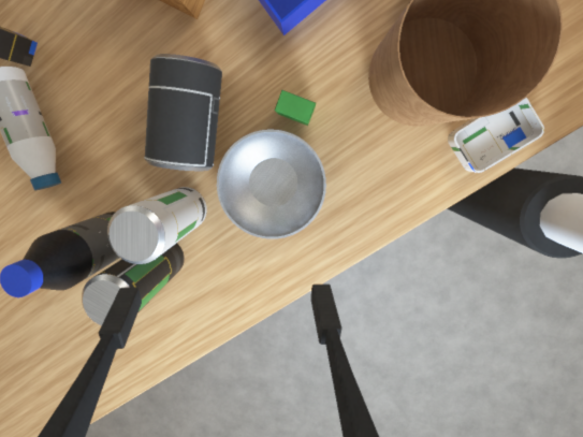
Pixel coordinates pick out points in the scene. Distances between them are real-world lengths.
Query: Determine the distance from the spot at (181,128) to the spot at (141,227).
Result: 107 mm
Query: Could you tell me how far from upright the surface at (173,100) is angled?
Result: 87 degrees
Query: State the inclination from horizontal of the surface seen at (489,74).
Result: 90 degrees
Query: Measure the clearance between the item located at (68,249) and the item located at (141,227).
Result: 49 mm
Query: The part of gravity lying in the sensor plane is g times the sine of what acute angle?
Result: 13 degrees
